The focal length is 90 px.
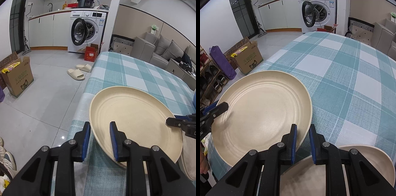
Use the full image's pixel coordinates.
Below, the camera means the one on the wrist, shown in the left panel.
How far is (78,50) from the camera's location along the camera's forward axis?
1.46 m

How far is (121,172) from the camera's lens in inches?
4.21

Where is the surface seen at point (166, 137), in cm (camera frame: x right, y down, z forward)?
(14.5, 8.3, 14.1)

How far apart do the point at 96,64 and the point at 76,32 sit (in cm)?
138.6

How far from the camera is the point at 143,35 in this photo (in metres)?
1.52

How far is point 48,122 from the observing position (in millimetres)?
599

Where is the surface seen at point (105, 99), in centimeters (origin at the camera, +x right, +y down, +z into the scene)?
(1.5, 0.3, 19.0)

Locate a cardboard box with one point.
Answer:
(18,80)

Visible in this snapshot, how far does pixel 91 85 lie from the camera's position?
241 millimetres

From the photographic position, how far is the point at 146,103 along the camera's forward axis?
0.695 ft

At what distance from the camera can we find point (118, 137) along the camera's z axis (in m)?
0.09

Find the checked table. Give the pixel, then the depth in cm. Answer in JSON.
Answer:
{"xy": [131, 72], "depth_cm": 34.4}

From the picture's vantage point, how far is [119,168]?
11.2 cm

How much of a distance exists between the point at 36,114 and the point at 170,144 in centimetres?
81.1

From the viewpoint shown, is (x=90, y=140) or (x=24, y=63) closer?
(x=90, y=140)

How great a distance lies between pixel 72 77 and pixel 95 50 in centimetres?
60.4

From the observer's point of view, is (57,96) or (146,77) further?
(57,96)

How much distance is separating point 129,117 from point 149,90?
0.535ft

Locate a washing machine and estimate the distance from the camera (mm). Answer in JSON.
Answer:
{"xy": [86, 30], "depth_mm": 1022}

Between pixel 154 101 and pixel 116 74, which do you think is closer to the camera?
pixel 154 101

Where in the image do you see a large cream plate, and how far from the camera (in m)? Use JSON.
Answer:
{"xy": [134, 120], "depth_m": 0.173}
